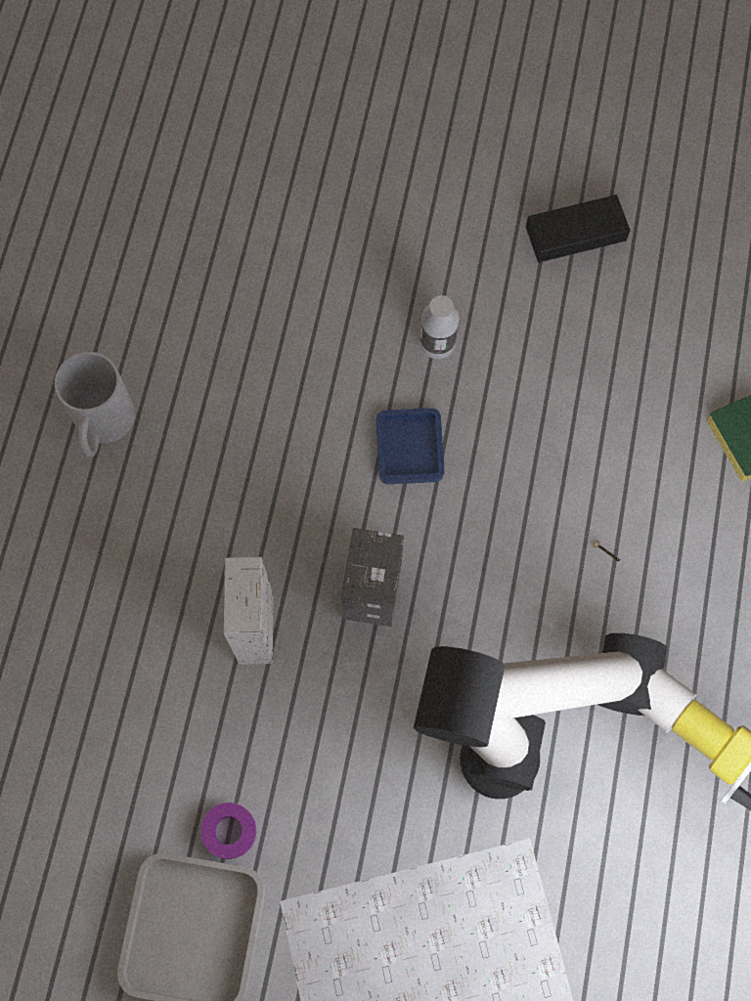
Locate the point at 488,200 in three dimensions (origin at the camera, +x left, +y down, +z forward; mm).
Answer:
(-154, -408, 1761)

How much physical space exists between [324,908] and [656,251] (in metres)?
0.95

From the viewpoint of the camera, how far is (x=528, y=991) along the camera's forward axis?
1.45m

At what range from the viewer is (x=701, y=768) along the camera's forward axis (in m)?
1.53

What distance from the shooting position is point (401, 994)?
1452 mm

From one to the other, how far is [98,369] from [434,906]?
763mm

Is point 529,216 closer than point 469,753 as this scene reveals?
No

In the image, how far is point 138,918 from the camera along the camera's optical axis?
147.4cm

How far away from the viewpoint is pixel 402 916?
147.8cm

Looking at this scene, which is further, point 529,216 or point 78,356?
point 529,216

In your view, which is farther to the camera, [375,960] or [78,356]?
[78,356]

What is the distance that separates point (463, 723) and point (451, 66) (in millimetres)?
1054

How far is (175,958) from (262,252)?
895 millimetres

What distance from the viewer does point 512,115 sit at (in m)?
1.80

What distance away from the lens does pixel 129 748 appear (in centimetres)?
153.5

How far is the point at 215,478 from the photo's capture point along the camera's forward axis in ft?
5.38

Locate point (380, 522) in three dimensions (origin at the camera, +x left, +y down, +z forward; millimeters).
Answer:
(-7, 28, 1621)
